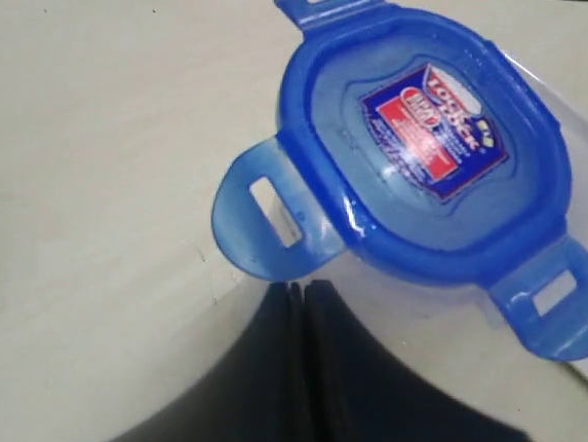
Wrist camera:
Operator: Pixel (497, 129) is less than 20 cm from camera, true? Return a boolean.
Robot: True
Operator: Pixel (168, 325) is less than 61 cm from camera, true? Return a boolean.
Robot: True
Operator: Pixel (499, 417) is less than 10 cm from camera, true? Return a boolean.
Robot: False
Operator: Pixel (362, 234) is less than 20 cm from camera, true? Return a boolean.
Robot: True
